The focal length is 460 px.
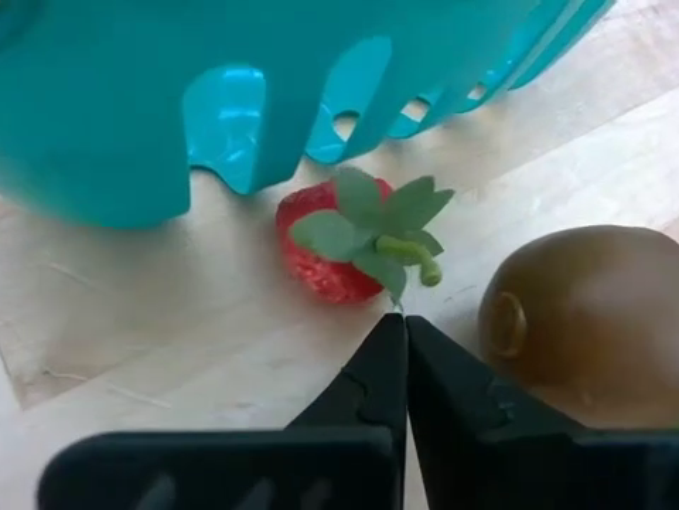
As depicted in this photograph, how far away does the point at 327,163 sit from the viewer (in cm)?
13.8

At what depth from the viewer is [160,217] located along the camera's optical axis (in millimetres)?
110

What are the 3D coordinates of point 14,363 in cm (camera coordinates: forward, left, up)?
(10.1, 7.0, -2.3)

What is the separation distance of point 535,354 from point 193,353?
0.251ft

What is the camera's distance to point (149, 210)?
10.6 cm

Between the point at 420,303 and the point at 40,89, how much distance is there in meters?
0.096

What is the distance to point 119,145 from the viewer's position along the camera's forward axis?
0.270 feet

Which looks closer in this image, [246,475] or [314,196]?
[246,475]

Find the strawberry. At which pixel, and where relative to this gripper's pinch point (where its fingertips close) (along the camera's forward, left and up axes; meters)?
(335,245), offset (0.008, 0.017, 0.022)

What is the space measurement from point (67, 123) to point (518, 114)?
0.150 m

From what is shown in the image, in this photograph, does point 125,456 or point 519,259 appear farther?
point 519,259

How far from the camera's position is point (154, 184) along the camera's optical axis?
3.81 inches

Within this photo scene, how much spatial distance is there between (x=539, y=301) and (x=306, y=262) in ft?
0.185

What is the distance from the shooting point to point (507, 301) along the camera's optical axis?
9.7 centimetres

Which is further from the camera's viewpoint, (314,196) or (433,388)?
(314,196)

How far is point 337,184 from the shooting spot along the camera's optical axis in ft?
0.408

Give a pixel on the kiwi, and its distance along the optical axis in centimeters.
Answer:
[624,329], 8.5 centimeters

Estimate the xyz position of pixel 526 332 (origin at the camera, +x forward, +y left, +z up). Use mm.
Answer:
(92, -39, -16)

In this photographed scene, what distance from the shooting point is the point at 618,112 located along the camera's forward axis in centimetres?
18.4

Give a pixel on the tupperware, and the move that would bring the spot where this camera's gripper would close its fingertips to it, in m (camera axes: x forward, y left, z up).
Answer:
(166, 99), offset (-0.033, 0.044, 0.045)
